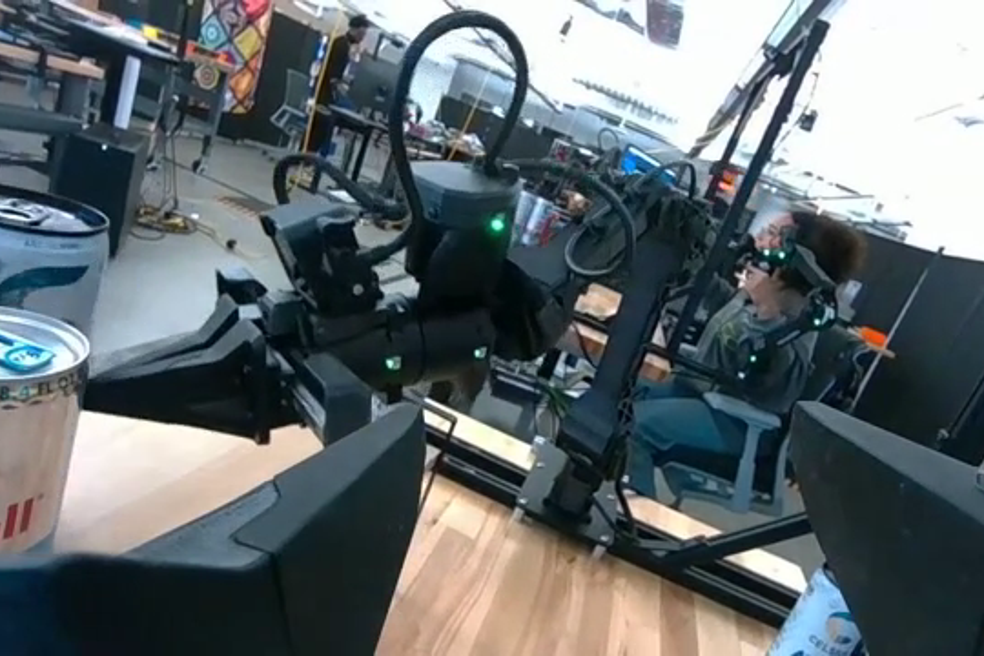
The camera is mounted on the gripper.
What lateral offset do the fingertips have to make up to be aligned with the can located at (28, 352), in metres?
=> 0.181 m left.
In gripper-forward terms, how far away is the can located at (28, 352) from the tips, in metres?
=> 0.079 m.
